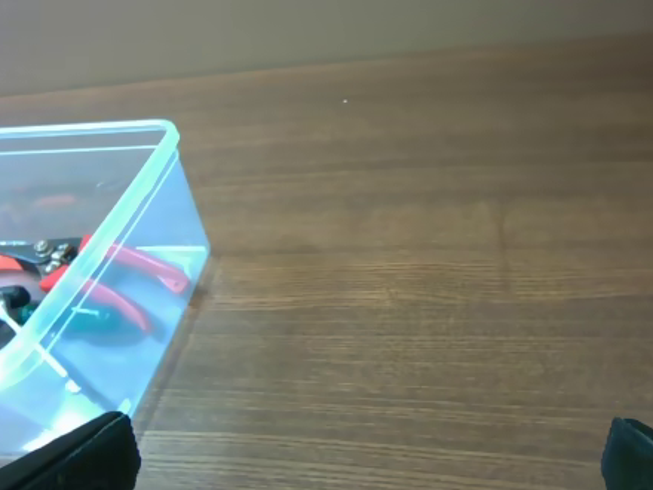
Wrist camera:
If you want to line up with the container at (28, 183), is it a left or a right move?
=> Left.
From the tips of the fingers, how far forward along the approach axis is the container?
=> 274 millimeters.
